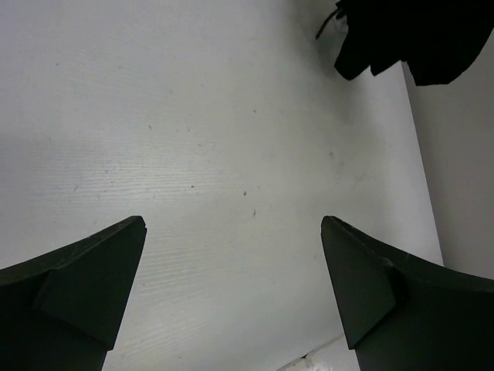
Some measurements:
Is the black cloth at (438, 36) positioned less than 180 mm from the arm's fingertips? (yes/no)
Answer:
no
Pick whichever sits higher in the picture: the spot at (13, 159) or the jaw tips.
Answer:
the spot at (13, 159)
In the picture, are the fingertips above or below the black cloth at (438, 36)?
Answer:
below
